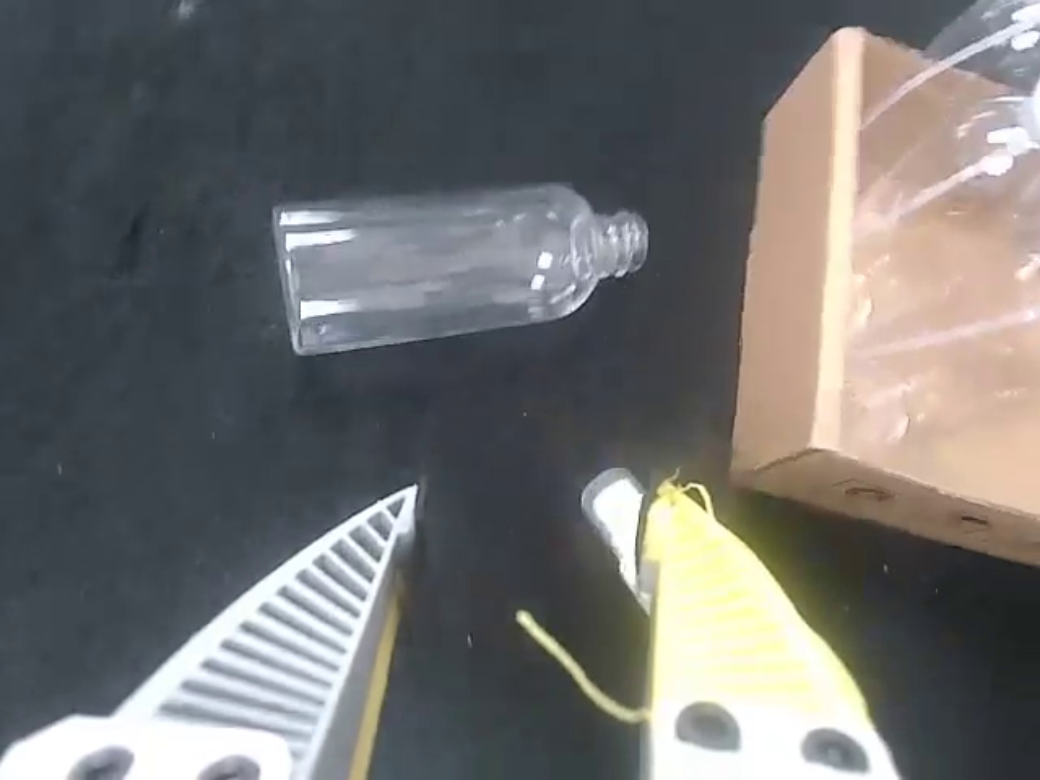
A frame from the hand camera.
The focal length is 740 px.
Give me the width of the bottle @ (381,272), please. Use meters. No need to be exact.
It measures about 0.04 meters.
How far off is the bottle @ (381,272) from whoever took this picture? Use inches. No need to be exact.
8 inches from the camera.
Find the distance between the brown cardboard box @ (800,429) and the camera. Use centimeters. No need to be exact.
About 21 centimeters.
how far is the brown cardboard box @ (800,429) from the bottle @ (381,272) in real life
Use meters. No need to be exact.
Close to 0.13 meters.
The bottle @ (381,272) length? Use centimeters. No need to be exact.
It measures roughly 11 centimeters.
